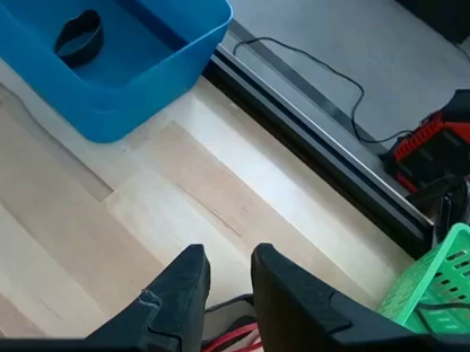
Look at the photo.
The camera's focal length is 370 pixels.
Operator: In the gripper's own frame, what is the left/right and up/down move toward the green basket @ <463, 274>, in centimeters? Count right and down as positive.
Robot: +16.5, +7.6
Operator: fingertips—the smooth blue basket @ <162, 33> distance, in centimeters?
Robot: 25.1
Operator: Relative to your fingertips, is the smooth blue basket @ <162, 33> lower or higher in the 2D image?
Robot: Higher.
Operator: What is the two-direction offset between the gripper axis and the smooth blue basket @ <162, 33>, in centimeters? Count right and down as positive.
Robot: -4.2, -7.8
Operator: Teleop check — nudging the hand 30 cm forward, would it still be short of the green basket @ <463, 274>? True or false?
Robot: False.
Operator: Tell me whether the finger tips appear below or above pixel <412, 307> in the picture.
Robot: Above.
